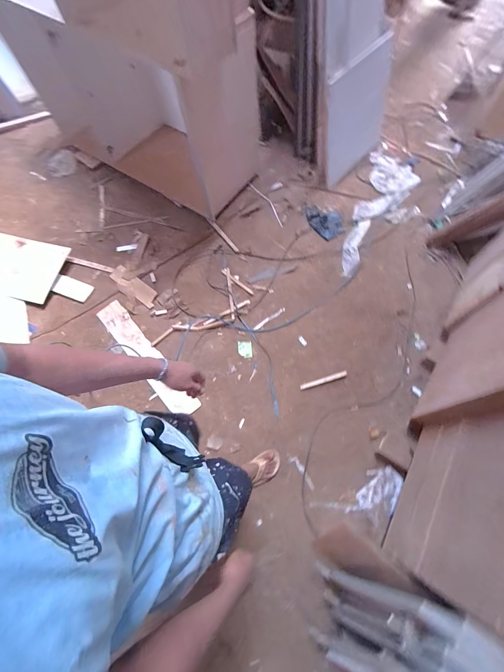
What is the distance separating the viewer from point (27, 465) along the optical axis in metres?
0.221

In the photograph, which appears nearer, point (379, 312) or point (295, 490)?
point (295, 490)

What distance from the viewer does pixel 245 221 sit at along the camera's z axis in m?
2.021

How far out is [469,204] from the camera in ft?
5.605

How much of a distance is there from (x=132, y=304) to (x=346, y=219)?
1574 millimetres

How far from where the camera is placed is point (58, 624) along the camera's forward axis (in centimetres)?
17.4

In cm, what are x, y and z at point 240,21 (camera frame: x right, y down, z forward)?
(-4.8, -153.7, 148.1)

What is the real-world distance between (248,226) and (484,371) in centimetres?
163.4

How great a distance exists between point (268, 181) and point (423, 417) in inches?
79.57

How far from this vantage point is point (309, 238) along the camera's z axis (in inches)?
75.12

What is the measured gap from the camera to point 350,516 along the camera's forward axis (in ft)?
3.923

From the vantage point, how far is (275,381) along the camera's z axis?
4.975 ft

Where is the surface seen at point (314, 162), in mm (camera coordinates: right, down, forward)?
(463, -1266, 2114)

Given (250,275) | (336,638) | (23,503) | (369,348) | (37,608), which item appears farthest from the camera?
(250,275)

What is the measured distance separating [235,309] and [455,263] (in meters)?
1.405

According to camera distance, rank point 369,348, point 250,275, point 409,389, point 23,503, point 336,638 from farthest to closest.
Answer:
point 250,275
point 369,348
point 409,389
point 336,638
point 23,503

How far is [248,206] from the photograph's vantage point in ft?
6.764

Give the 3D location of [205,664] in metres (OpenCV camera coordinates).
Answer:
(-0.203, 1.437, 1.126)

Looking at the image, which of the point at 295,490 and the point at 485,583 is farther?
the point at 295,490

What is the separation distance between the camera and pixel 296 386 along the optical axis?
1484mm

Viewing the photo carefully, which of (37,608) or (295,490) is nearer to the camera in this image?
(37,608)

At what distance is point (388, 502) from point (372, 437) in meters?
0.290

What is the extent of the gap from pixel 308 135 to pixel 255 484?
2.280 m
